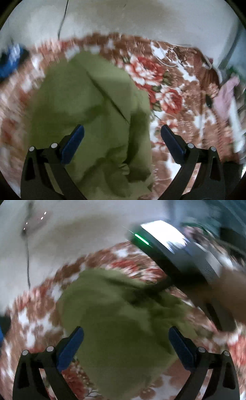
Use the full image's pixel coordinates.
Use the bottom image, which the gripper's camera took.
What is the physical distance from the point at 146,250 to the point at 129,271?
44.5 cm

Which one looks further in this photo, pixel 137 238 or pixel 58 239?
pixel 58 239

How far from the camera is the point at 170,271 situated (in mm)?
118

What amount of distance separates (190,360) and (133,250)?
0.746m

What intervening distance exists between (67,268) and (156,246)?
610mm

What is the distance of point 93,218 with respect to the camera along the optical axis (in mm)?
513

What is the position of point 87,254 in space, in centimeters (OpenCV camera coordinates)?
(-24.6, -31.0, 64.2)

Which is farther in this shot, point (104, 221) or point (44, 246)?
point (104, 221)

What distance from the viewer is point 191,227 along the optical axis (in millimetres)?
672

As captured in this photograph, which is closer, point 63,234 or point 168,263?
point 168,263

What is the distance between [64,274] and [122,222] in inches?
21.64

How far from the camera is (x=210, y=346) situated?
20.2 cm

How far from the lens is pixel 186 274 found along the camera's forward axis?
101mm

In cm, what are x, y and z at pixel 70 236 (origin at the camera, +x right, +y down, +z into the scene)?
(-33.0, -39.3, 51.4)

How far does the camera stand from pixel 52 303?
1.481 ft

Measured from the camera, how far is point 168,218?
0.792m

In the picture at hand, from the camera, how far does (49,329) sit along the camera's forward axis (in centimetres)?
34.3

